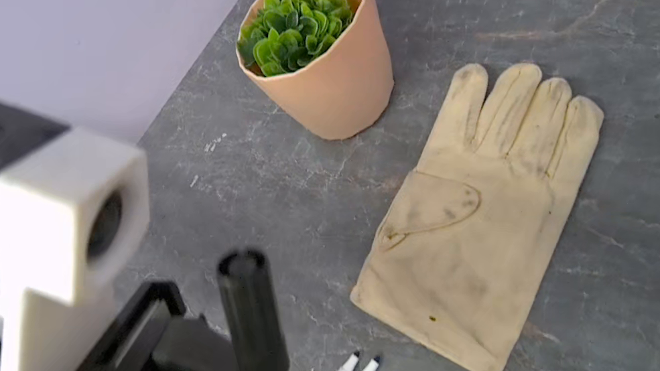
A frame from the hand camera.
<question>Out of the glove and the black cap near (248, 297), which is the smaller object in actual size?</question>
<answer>The black cap</answer>
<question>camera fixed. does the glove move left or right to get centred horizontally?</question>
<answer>Left</answer>
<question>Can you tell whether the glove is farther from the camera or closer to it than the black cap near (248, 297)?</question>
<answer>Farther</answer>
